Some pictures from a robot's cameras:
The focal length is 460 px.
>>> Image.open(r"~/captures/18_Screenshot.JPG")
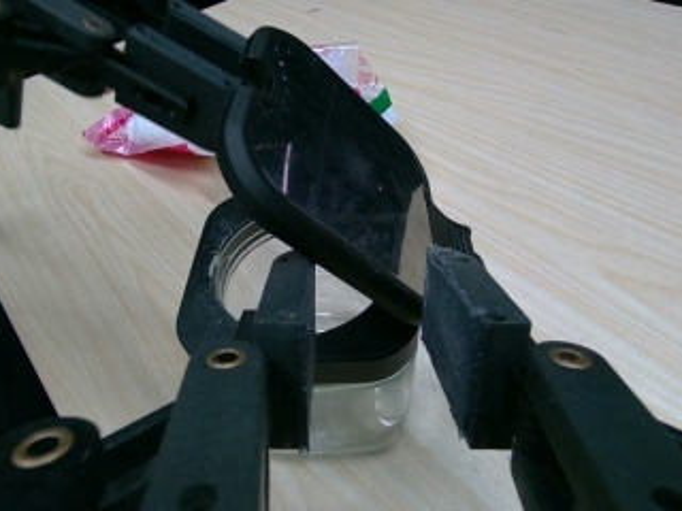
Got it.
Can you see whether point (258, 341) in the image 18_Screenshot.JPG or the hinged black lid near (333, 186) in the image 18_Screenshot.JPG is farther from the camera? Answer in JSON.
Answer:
{"result": "hinged black lid near (333, 186) in the image 18_Screenshot.JPG"}
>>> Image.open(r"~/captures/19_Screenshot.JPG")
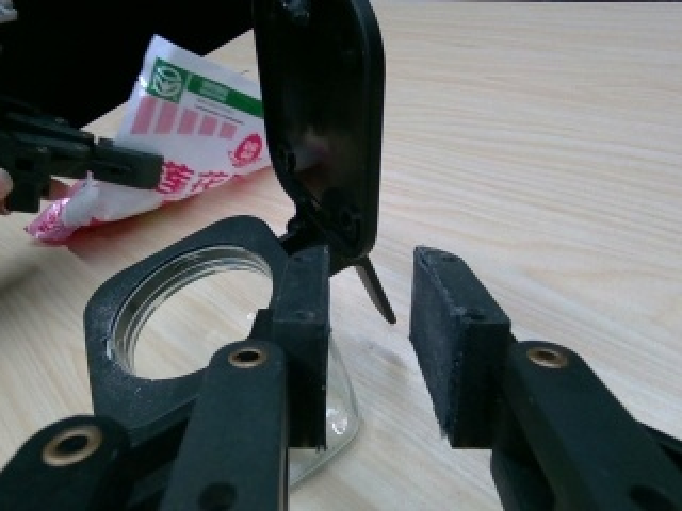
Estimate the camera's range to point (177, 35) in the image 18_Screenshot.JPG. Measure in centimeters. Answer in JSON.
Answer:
{"result_cm": 14.4}
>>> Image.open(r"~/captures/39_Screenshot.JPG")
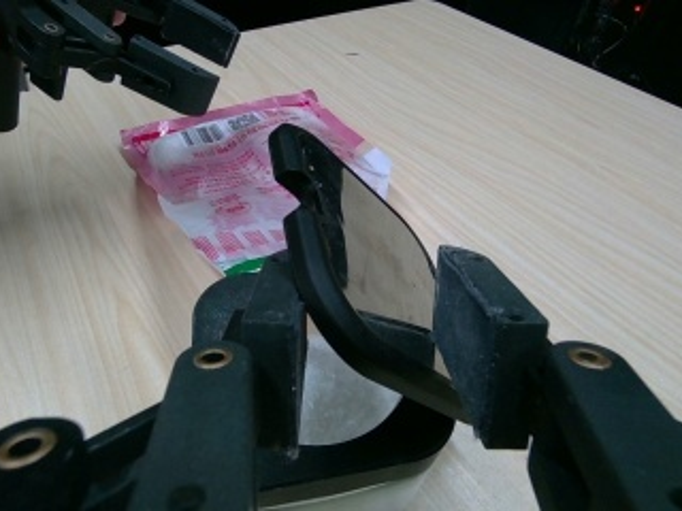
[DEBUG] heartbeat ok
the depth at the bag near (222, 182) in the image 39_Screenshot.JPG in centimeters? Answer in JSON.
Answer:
{"result_cm": 29.4}
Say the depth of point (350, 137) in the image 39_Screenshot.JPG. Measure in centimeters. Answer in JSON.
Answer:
{"result_cm": 32.9}
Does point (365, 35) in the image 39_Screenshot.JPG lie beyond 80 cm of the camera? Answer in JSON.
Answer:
{"result": false}
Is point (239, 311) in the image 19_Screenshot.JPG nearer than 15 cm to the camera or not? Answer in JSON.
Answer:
{"result": false}
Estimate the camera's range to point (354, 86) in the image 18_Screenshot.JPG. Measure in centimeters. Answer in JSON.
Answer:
{"result_cm": 31.1}
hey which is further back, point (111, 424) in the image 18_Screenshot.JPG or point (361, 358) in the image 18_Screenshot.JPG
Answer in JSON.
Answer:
{"result": "point (111, 424) in the image 18_Screenshot.JPG"}
